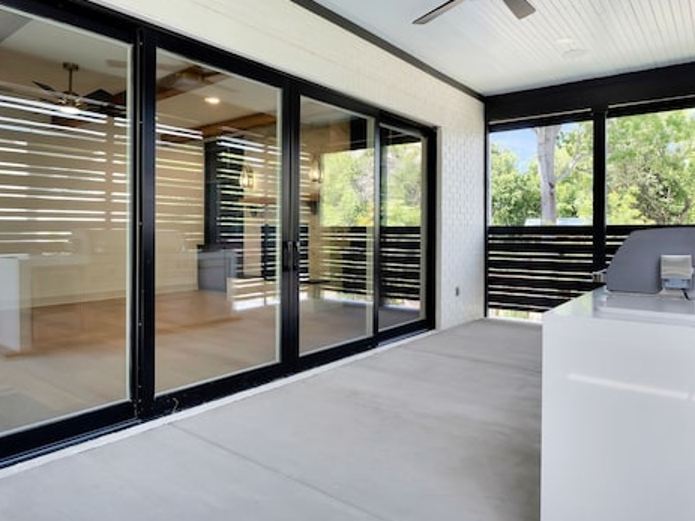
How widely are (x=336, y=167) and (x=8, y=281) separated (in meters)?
2.69

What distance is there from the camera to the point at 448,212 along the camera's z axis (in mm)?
5962

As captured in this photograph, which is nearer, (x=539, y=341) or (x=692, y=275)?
(x=692, y=275)

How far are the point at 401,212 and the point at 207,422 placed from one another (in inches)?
128

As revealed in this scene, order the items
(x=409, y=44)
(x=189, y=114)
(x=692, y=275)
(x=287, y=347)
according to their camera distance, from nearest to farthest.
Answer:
(x=692, y=275) < (x=189, y=114) < (x=287, y=347) < (x=409, y=44)

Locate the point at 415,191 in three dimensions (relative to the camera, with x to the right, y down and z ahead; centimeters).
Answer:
(80, -82, 573)

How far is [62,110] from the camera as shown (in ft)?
9.94

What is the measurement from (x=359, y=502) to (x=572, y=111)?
5.54 m

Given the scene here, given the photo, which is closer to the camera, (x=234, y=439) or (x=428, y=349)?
(x=234, y=439)

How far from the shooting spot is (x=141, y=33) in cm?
301

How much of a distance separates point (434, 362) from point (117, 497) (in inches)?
113

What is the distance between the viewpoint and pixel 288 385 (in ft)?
12.6

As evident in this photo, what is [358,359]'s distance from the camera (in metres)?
4.59

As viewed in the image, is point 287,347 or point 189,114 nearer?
point 189,114

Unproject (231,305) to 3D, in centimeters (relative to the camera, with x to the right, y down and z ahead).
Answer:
(-90, 35, 390)

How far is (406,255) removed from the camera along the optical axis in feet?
18.6

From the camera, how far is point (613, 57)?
5154 millimetres

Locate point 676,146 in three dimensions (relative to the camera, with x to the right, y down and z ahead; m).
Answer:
(3.73, -1.29, 5.37)

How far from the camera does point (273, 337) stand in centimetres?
402

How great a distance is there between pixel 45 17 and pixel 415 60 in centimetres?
363

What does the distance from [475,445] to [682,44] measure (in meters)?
4.64

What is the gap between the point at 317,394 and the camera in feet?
11.9

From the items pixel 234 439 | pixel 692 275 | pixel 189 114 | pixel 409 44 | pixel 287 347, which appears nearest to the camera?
pixel 692 275
